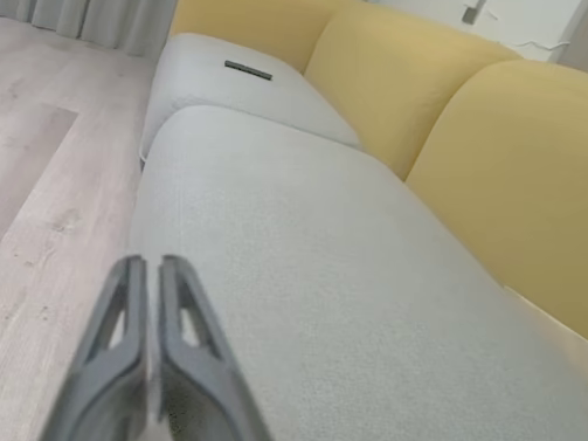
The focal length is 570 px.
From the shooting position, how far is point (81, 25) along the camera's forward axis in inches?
125.75

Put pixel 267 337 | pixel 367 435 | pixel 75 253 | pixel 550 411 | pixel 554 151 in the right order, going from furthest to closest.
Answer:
1. pixel 75 253
2. pixel 554 151
3. pixel 550 411
4. pixel 267 337
5. pixel 367 435

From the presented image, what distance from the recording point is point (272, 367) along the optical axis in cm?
52.1

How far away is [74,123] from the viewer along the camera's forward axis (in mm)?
1908

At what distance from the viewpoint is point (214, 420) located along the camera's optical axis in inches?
2.81

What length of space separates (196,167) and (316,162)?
273 millimetres

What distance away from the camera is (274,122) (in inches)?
52.39

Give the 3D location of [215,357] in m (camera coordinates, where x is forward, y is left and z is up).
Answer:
(0.083, 0.011, -0.020)

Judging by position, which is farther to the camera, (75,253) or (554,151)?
(75,253)

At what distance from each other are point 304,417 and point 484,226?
0.775 m

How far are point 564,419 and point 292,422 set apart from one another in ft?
1.078

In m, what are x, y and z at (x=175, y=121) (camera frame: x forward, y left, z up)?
(1.242, 0.258, 0.221)

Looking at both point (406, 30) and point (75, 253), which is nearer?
point (75, 253)

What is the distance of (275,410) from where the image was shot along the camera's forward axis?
18.78 inches

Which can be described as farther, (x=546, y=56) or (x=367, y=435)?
(x=546, y=56)

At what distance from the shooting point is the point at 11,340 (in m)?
0.873

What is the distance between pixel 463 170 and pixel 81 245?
831 mm

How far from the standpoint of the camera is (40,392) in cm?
80.9

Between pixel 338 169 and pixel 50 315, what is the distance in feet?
2.024

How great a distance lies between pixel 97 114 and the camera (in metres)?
2.092

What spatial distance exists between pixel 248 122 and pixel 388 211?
37.5 centimetres

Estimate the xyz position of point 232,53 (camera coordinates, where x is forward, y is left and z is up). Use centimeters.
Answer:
(201.3, 21.7, 58.7)

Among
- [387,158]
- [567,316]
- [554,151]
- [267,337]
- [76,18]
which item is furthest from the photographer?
[76,18]
